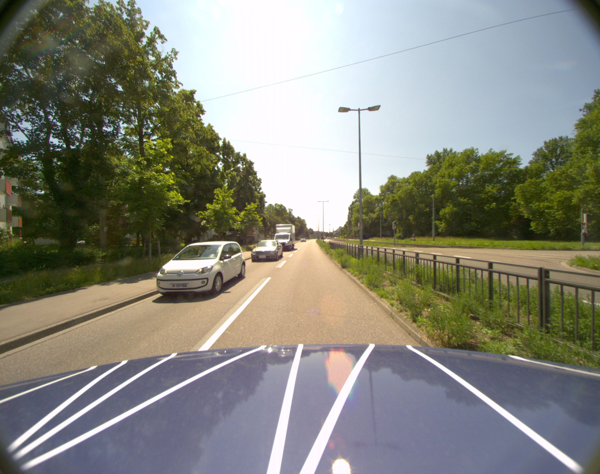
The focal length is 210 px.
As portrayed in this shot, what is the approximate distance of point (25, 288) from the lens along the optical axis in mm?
5855

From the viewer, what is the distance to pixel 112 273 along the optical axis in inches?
317

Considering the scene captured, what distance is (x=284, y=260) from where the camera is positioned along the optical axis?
49.3 ft

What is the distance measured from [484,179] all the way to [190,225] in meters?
62.9

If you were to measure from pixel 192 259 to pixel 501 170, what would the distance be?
222 ft

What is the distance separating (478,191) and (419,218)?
1375 centimetres

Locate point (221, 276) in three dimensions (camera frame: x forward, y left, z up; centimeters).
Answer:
(619, 235, -108)

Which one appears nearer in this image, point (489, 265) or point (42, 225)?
point (489, 265)

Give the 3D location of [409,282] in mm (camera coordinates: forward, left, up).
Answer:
(6076, -3120, -1234)

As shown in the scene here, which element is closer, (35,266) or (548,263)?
(35,266)

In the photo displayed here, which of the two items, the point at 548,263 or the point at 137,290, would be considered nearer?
the point at 137,290

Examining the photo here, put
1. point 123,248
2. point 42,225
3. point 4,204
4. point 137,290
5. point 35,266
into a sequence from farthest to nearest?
point 42,225 > point 4,204 > point 123,248 > point 35,266 > point 137,290

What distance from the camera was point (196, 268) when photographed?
230 inches

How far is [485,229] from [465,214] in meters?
7.79

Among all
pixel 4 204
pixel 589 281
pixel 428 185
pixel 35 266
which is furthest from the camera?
pixel 428 185

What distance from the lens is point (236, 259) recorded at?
7.81 metres

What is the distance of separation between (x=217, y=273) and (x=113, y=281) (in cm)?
479

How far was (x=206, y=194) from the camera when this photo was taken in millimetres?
24108

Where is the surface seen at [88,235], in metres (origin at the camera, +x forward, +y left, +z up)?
(13.94, 14.07, 0.23)

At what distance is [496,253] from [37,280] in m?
25.8

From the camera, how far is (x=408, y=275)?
625cm

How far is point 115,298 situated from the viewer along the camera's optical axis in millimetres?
5783

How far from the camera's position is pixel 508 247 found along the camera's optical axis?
2129cm
